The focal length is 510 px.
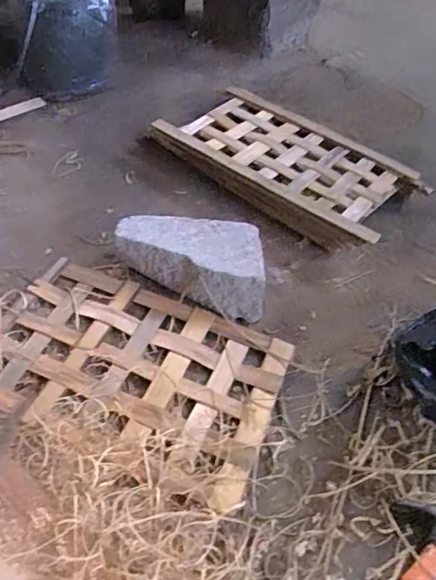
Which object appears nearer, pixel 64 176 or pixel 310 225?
pixel 310 225

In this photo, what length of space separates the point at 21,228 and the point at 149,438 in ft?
1.29

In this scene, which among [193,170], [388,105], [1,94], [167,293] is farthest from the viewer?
[388,105]

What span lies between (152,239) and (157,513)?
0.34m

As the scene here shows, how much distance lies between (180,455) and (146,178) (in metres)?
0.49

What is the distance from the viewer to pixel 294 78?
1.12 m

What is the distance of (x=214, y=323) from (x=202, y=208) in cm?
23.6

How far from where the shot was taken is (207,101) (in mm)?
1015

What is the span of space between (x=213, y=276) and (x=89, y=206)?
0.27 m

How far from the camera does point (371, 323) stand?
2.270 feet

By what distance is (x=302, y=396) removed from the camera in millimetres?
608

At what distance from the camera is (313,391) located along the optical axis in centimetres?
61.5

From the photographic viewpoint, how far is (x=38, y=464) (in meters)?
0.51

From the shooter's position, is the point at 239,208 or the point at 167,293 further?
the point at 239,208

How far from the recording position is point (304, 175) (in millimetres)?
809

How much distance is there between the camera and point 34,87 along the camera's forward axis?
37.34 inches

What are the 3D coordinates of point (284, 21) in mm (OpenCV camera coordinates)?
(148, -597, 1105)

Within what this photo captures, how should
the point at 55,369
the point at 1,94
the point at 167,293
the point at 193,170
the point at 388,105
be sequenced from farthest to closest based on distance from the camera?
the point at 388,105 > the point at 1,94 > the point at 193,170 > the point at 167,293 > the point at 55,369

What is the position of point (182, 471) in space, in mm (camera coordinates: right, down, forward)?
(-37, 186, 522)

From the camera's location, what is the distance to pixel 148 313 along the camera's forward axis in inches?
26.01

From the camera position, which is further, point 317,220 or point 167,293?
point 317,220

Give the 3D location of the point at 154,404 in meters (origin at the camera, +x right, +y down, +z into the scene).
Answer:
(-0.071, 0.130, 0.576)

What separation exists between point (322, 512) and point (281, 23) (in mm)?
1003
